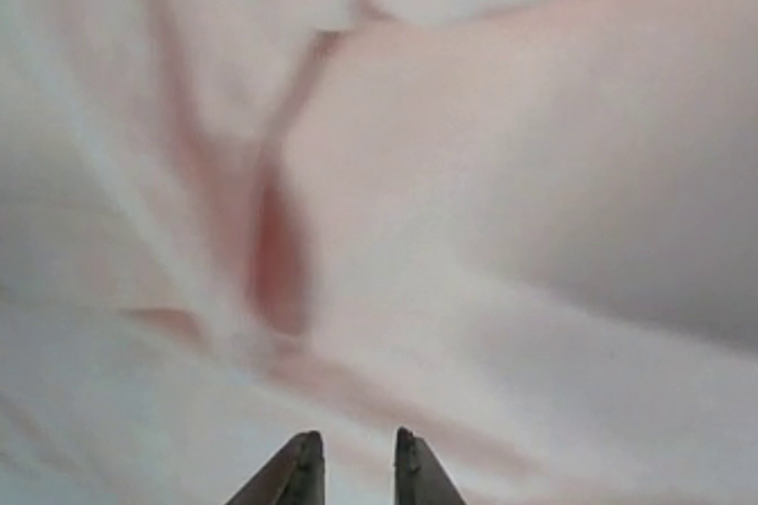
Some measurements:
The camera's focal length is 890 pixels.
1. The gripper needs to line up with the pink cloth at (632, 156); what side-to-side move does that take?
Something like 4.7 cm to the right.
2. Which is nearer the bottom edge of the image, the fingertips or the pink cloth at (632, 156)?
The fingertips are nearer the bottom of the image than the pink cloth at (632, 156).
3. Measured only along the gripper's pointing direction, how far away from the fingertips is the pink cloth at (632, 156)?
Estimated 4.0 cm.
